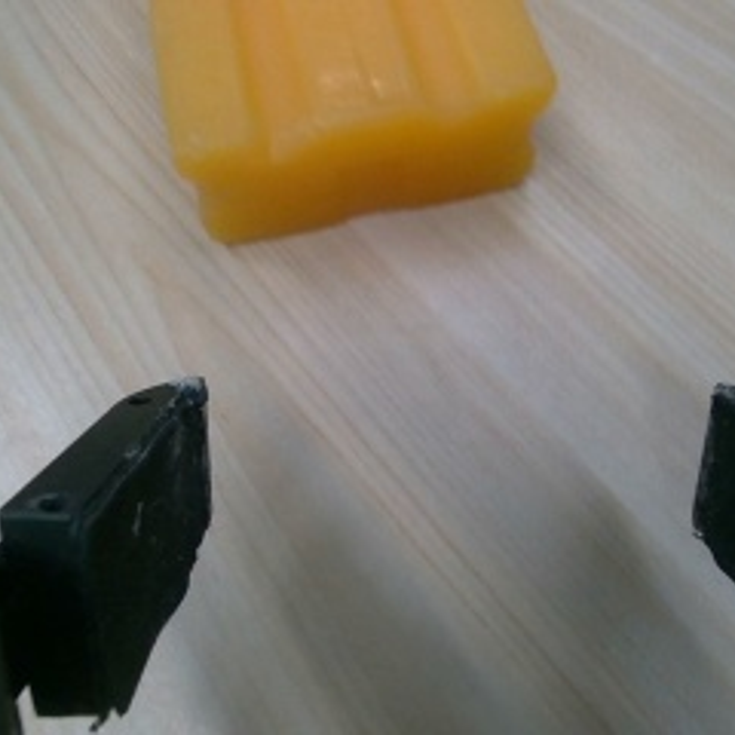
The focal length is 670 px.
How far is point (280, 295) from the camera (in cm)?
14.1
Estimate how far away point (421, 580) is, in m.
0.121
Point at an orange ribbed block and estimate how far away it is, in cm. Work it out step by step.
Position in the image: (353, 99)
Endpoints: (166, 122), (534, 122)
Size in pixels = 534 - 166 = 368 px
Actual size ≈ 6.8 cm
Depth = focal length · actual size / size in pixels = 670 · 6.8 / 368 = 12.4 cm
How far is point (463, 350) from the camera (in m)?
0.136
